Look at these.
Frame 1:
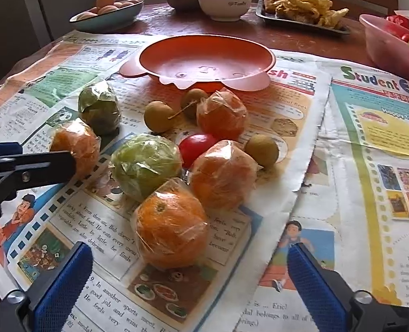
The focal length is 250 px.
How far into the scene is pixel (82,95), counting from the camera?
18.9 cm
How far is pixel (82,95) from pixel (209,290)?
18.2 cm
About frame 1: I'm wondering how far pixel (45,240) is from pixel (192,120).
15.6 cm
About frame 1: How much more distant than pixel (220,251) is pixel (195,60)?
16.1 cm
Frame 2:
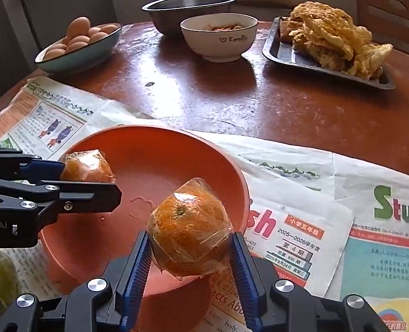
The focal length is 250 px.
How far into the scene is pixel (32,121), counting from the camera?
29.5 cm
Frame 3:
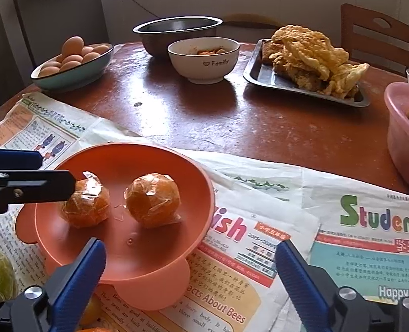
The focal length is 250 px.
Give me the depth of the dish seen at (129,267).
16.3 cm
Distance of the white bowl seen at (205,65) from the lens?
33.5 cm
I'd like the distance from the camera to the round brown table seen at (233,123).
29.9 cm
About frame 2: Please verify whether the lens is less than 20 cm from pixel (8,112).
no
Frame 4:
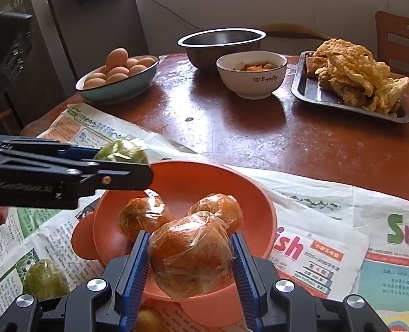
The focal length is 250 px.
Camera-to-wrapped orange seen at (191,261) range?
9.4 cm
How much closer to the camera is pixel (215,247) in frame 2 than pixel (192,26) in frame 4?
101.3 cm
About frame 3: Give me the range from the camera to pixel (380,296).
13.4 cm
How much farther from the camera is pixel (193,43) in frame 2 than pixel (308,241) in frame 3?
14.7 cm
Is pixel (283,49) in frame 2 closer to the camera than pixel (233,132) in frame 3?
no
